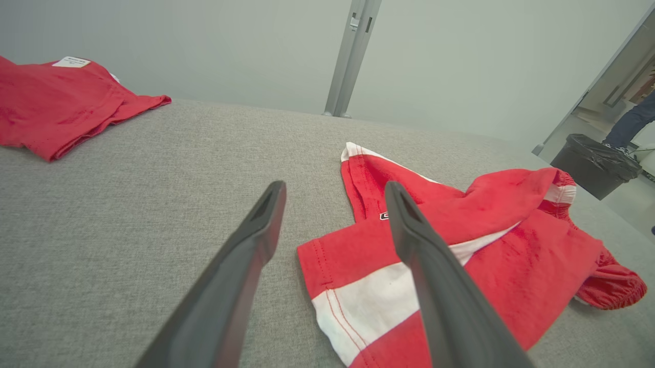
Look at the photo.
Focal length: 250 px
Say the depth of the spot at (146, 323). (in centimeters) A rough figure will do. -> 13
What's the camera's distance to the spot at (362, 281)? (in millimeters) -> 167
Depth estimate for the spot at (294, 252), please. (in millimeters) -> 189
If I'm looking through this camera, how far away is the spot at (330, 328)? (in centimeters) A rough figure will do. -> 15
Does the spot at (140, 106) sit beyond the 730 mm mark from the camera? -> no
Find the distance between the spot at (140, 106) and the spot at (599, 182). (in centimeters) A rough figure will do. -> 146
